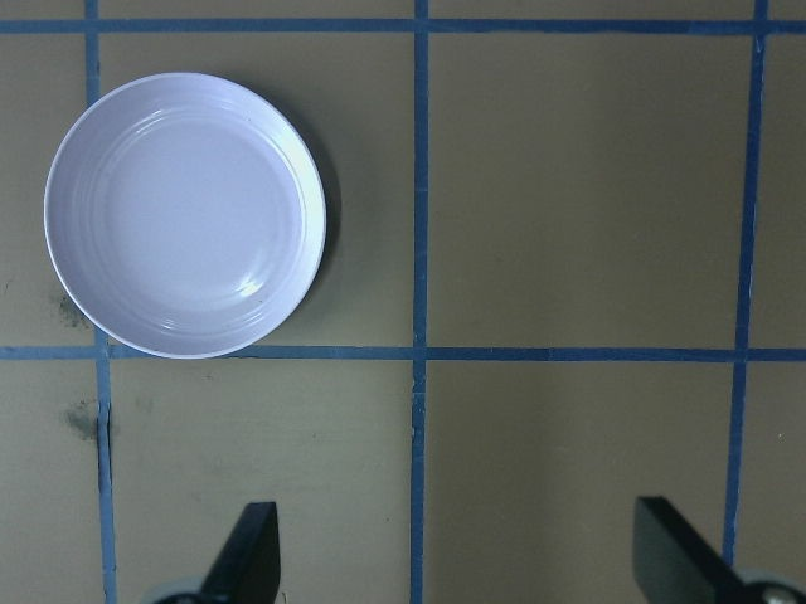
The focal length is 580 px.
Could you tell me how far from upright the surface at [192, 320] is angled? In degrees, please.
68 deg
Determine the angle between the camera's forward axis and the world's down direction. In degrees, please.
5 deg
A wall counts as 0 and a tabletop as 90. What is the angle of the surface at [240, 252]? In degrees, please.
90 deg
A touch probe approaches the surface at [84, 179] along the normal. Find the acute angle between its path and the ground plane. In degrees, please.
53 deg
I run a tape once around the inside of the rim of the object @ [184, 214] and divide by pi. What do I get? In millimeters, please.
187 mm
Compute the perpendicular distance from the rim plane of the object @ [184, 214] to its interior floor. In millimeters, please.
23 mm
